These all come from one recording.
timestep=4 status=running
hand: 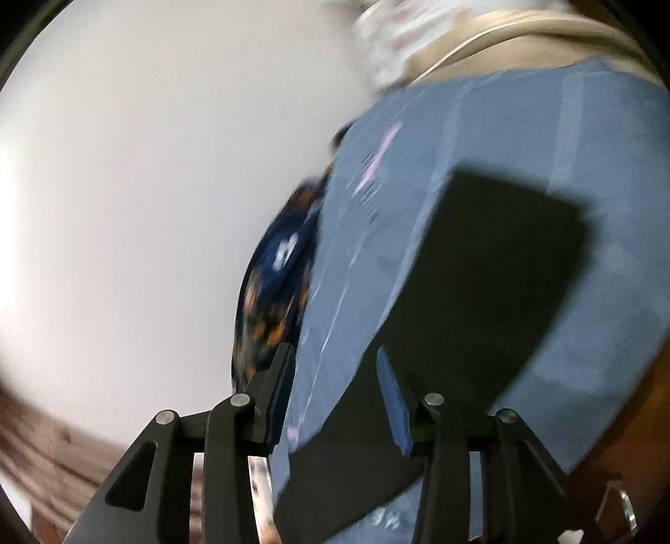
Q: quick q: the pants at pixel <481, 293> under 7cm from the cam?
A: nope
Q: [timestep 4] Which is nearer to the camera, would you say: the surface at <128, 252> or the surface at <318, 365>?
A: surface at <318, 365>
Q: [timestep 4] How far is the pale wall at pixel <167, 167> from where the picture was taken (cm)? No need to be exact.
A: 55
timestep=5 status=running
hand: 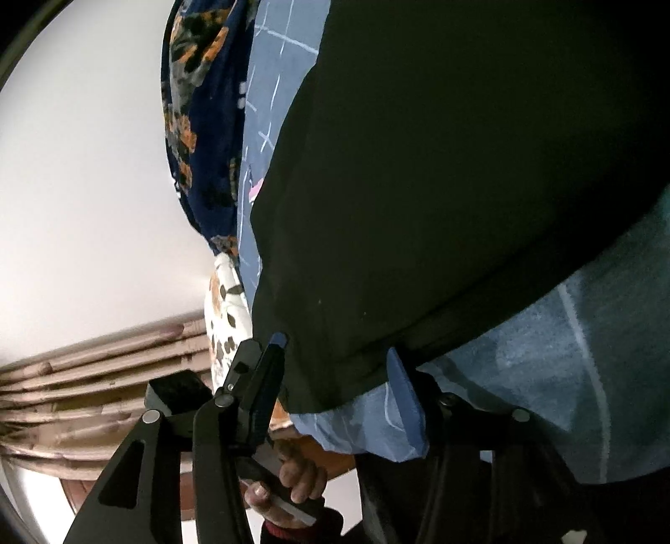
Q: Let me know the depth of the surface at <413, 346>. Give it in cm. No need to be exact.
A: 11
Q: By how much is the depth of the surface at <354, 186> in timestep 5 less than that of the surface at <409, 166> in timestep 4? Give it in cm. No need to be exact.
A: 14
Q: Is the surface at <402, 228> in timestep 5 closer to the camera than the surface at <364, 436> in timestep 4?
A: yep
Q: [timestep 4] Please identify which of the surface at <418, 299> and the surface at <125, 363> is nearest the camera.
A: surface at <418, 299>
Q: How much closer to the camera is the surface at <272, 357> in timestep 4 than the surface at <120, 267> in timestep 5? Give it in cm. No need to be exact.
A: 10
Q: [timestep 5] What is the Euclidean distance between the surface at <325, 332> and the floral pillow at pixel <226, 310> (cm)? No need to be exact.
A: 66
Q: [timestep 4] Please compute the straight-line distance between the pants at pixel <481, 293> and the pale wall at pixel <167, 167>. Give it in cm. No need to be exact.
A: 75
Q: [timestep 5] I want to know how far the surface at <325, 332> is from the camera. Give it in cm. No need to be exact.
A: 19
